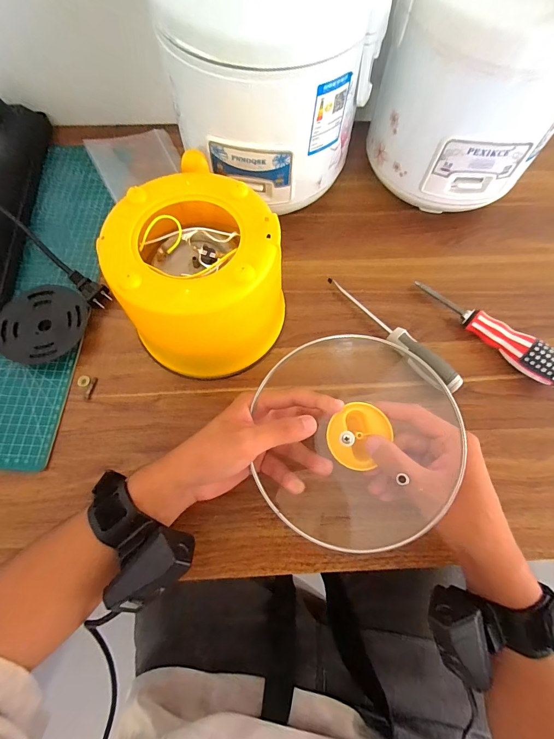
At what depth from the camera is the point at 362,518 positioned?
0.310m

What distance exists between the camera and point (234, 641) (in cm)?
40.4

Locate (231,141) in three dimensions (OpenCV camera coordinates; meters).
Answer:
(-0.046, -0.235, 0.350)

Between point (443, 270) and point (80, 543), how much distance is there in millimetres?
475

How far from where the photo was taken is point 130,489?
269 mm

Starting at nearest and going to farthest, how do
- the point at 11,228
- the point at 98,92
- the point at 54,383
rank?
the point at 54,383
the point at 11,228
the point at 98,92

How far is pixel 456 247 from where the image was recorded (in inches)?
17.43

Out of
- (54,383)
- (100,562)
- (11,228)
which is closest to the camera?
(100,562)

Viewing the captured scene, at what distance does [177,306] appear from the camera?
0.909 ft

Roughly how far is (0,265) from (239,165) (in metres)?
0.300

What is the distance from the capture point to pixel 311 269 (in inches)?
16.54

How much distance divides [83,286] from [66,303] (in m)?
0.026

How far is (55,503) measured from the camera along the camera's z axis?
32.9 centimetres

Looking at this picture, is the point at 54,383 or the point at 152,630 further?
the point at 152,630

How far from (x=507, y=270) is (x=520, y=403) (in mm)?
177

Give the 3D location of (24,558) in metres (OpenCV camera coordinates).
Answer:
(-0.195, 0.147, 0.264)

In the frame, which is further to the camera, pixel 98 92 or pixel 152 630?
pixel 98 92

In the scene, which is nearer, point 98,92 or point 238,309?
point 238,309

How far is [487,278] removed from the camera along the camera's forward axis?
16.81 inches

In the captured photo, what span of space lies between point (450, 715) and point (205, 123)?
27.15 inches

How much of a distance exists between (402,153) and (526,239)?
0.206 metres

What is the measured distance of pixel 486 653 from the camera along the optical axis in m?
0.250

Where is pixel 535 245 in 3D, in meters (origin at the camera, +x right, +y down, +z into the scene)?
(0.340, -0.163, 0.447)
